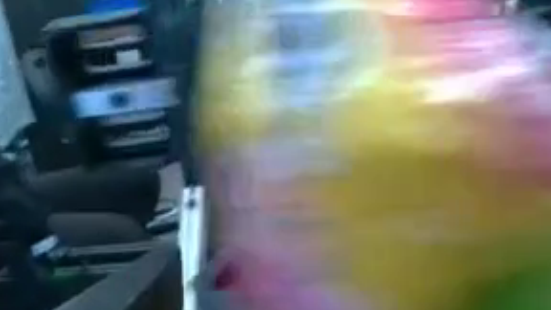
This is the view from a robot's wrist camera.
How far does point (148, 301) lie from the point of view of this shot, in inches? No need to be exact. Estimated at 3 in.
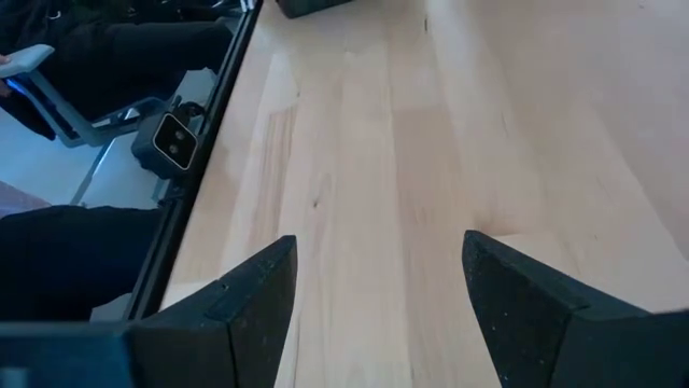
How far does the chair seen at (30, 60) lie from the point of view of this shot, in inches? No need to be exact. Estimated at 38 in.
